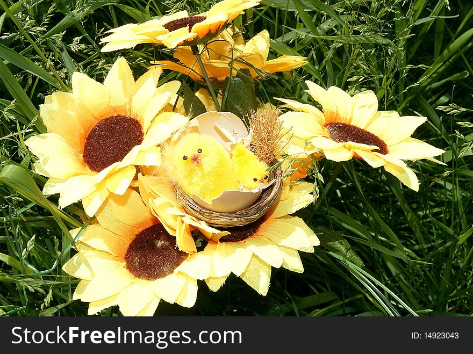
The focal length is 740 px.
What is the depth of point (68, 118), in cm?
48.8
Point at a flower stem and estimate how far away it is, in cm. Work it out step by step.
Location: (206, 77)
Opposite edges: (193, 45), (220, 111)
Span in the image = √((220 − 193)² + (111 − 45)²) = 71 px
Real span ≈ 4.8 cm
Distance from the camera = focal length × real span ÷ span in the image = 740 × 4.8 ÷ 71 = 50.0 cm
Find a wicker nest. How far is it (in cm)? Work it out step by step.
Location: (238, 215)
Opposite edges: (188, 213), (279, 195)
Span in the image = √((279 − 188)² + (213 − 195)²) = 93 px
Real span ≈ 5.7 cm
Distance from the camera = focal length × real span ÷ span in the image = 740 × 5.7 ÷ 93 = 45.4 cm
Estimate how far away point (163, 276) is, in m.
0.460
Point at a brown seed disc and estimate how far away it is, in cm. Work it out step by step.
Location: (153, 254)
Opposite edges: (126, 266), (175, 244)
Span in the image = √((175 − 126)² + (266 − 244)²) = 54 px
Real span ≈ 3.4 cm
Distance from the camera = focal length × real span ÷ span in the image = 740 × 3.4 ÷ 54 = 46.6 cm
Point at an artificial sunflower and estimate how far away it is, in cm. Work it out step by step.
Location: (358, 130)
Opposite edges: (277, 98), (440, 163)
Span in the image = √((440 − 277)² + (163 − 98)²) = 175 px
Real span ≈ 11.7 cm
Distance from the camera = focal length × real span ÷ span in the image = 740 × 11.7 ÷ 175 = 49.5 cm
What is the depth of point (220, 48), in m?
0.541
